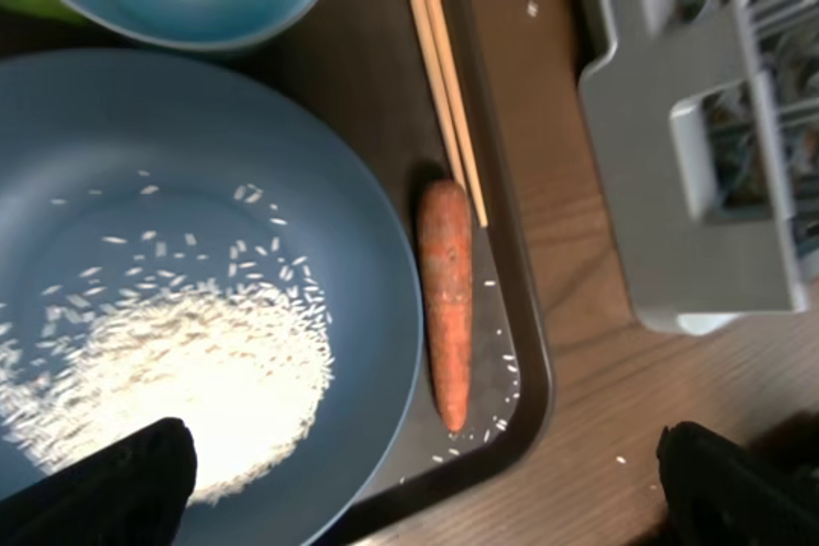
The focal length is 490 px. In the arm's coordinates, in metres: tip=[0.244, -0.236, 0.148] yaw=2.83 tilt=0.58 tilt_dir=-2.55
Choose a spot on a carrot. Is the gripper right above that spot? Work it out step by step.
Carrot: at (442, 219)
Where the gripper would land: (306, 340)
Offset right in the image ≈ 0.059 m
Offset up in the image ≈ 0.058 m
Image right, in the arm's axes = (cos(yaw), sin(yaw)) = (cos(2.83), sin(2.83)) = (-0.952, 0.307)
Image up, in the arm's axes = (-sin(yaw), cos(yaw)) = (-0.307, -0.952)
Move = offset right × image right + offset up × image up = 0.059 × (-0.952, 0.307) + 0.058 × (-0.307, -0.952) = (-0.074, -0.037) m
New position = tip + move = (0.244, -0.236) + (-0.074, -0.037) = (0.170, -0.273) m
Length of the move = √((-0.074)² + (-0.037)²) = 0.083 m
Lined up (within 0.02 m)? 0.083 ≥ 0.02, so no
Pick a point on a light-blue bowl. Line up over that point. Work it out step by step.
Light-blue bowl: at (188, 25)
Where the gripper would land: (306, 340)
Offset right in the image ≈ -0.051 m
Offset up in the image ≈ 0.131 m
Image right, in the arm's axes = (cos(yaw), sin(yaw)) = (cos(2.83), sin(2.83)) = (-0.952, 0.307)
Image up, in the arm's axes = (-sin(yaw), cos(yaw)) = (-0.307, -0.952)
Move = offset right × image right + offset up × image up = -0.051 × (-0.952, 0.307) + 0.131 × (-0.307, -0.952) = (0.008, -0.140) m
New position = tip + move = (0.244, -0.236) + (0.008, -0.140) = (0.252, -0.376) m
Length of the move = √(0.008² + (-0.140)²) = 0.140 m
Already lined up (within 0.02 m)? 0.140 ≥ 0.02, so no
